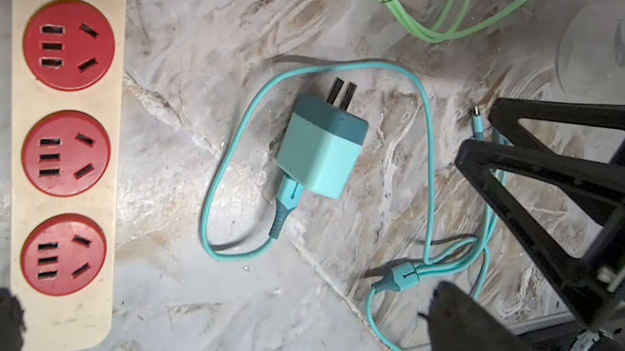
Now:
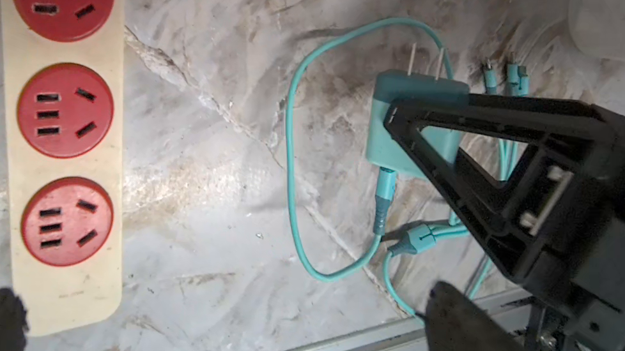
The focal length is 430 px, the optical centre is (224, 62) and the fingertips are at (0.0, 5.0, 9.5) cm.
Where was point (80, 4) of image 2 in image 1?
[83, 58]
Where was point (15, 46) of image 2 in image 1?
[22, 96]
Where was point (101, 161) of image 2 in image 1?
[97, 199]
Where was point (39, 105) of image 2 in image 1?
[42, 148]
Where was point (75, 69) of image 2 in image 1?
[76, 116]
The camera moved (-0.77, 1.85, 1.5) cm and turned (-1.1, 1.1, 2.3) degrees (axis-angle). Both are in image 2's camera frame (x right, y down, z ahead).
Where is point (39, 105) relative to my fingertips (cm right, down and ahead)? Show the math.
In image 1: (42, 148)
Lens distortion: small, but non-square pixels can throw off triangulation
Depth by eye ≈ 16.6 cm
Right of the camera ≈ -7.1 cm
Down from the camera ≈ 1.5 cm
From the fingertips = (right, down, depth) - fingertips = (-7.1, 1.5, 16.6) - (0.0, 5.0, 9.5) = (-7.1, -3.5, 7.1) cm
If I closed now, would that point be between the fingertips? no
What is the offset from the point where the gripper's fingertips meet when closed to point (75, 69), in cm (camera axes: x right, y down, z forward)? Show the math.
In image 1: (76, 116)
Lens distortion: small
With the camera's turn undone = (76, 116) rotated by (1.1, -1.1, -2.3) degrees = (69, 114)
Shift in y = 114 - 69 = 45 px
Pixels from centre = 114 - 62 = 52 px
Depth = (focal length * move down - pixels from centre * move ahead) / shift = (430 * 1.85 - 52 * 1.5) / 45 = (795.5 - 78) / 45 = 717.5 / 45 = 15.9 cm
Right of the camera = (x - centre x) * depth / focal length = (75 - 224) * 15.9 / 430 = -5.5 cm
Down from the camera = (y - centre y) * depth / focal length = (69 - 62) * 15.9 / 430 = 0.3 cm
From the fingertips = (right, down, depth) - fingertips = (-5.5, 0.3, 15.9) - (0.0, 5.0, 9.5) = (-5.5, -4.7, 6.4) cm
If I closed now, would that point be between the fingertips? no
